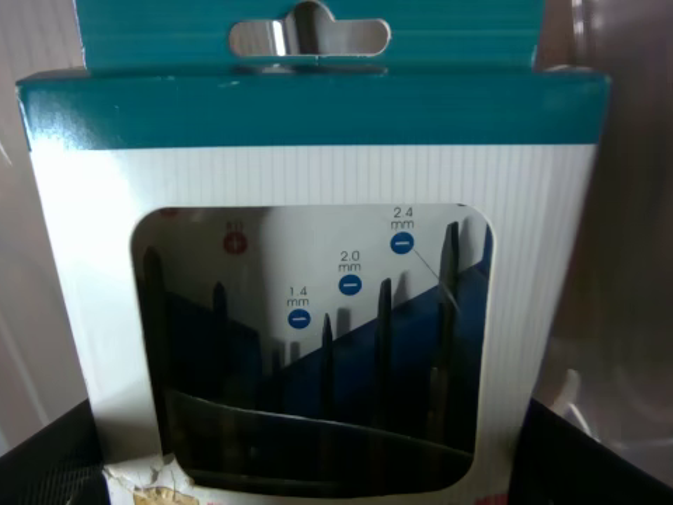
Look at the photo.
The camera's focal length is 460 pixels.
Operator: Point (34, 197) is it farther from camera than point (645, 232)? Return a boolean.
Robot: true
Operator: Which one is more distant from the lens: point (631, 124) or point (267, 428)? Use a full sentence.
Robot: When point (631, 124) and point (267, 428) are compared by camera distance, the farther is point (631, 124).
Operator: Is point (561, 378) or is point (318, 446) the farther one from the camera? Use a full sentence.
Robot: Given point (561, 378) and point (318, 446), the farther one from the lens is point (561, 378).
Operator: How far from the camera would you say point (522, 265) is? Report lengths in mm. Use a full sentence.
Robot: Measured from the camera, point (522, 265) is 70mm away.
Operator: I need the actual distance from point (631, 124) to point (522, 265), not the on-screen one. Report lengths in mm. Use a full sentence.
Robot: The actual distance between point (631, 124) and point (522, 265) is close to 122mm.
